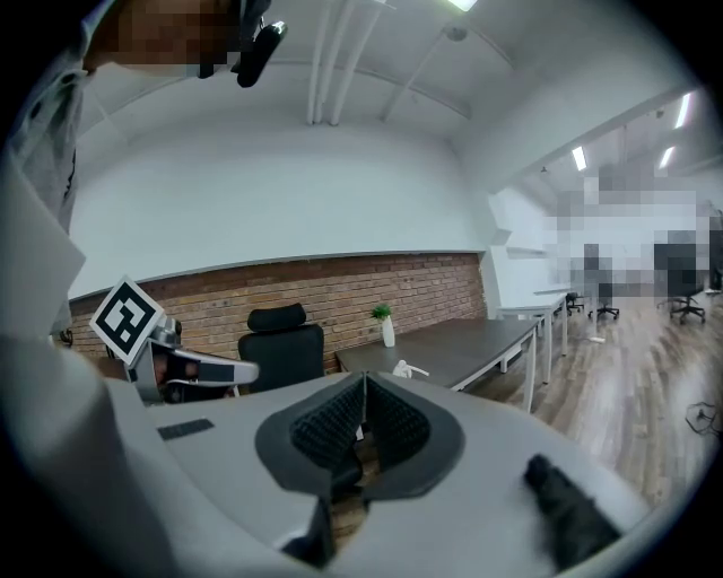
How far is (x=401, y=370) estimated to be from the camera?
59.0 centimetres

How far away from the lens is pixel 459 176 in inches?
72.33

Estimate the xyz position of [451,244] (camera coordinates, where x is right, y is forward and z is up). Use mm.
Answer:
(882, 1563, 440)

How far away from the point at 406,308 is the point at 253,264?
4.070 feet

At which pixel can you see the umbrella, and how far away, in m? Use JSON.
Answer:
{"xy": [404, 368], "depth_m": 0.608}

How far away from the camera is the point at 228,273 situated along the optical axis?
103.1 centimetres

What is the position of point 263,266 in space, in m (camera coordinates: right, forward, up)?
(-0.711, 1.121, 0.154)

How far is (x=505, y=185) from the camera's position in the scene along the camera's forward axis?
1503 mm

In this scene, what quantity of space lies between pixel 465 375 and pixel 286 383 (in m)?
0.958

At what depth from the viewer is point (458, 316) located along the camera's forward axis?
1653 millimetres

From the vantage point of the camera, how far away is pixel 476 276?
72.66 inches

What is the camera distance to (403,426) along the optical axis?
2.72 inches

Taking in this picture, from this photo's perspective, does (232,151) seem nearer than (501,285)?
Yes

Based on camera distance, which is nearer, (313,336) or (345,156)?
(313,336)

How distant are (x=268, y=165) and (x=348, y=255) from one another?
3.256 feet

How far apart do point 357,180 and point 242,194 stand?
91.9 cm

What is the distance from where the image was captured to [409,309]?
146.2 centimetres
